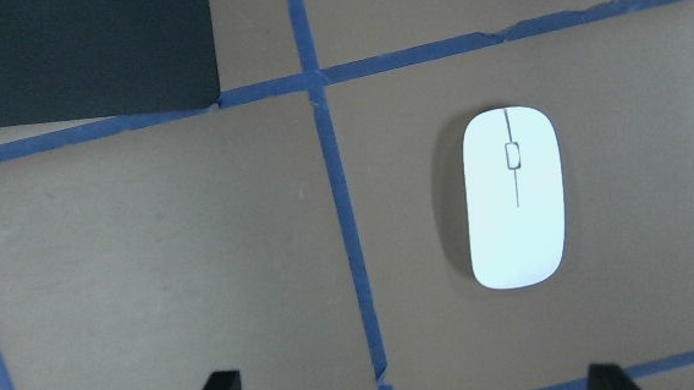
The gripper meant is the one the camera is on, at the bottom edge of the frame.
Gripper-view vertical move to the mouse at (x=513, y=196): Up
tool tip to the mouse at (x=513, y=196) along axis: 6.9 inches
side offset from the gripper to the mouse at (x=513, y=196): Right by 2.8 inches
